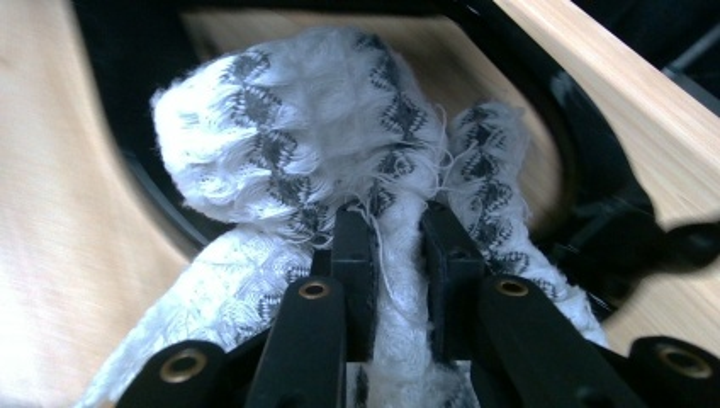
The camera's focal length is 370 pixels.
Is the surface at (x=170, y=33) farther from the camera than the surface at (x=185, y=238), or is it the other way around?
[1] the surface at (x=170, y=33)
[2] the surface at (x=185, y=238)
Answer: [1] the surface at (x=170, y=33)
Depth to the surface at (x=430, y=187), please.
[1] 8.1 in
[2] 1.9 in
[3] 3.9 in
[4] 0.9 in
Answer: [3] 3.9 in
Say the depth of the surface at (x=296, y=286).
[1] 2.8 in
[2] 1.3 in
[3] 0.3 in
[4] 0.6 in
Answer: [1] 2.8 in
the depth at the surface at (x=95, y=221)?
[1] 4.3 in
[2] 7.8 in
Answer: [1] 4.3 in
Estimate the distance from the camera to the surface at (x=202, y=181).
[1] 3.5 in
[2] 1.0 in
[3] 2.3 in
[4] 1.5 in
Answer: [1] 3.5 in
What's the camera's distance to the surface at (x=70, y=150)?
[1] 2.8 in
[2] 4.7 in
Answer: [2] 4.7 in
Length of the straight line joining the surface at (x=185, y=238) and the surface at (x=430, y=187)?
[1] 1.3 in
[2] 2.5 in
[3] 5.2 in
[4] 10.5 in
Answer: [2] 2.5 in
